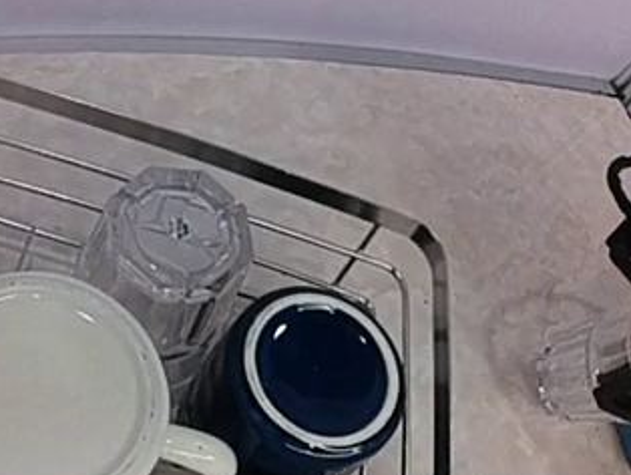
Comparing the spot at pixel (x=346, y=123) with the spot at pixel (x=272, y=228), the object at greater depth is the spot at pixel (x=346, y=123).
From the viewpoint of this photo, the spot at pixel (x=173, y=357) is 31 centimeters away.
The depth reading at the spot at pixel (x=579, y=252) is 60 centimeters.
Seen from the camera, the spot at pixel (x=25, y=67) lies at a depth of 45 centimeters.
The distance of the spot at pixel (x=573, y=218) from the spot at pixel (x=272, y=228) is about 33 centimeters.
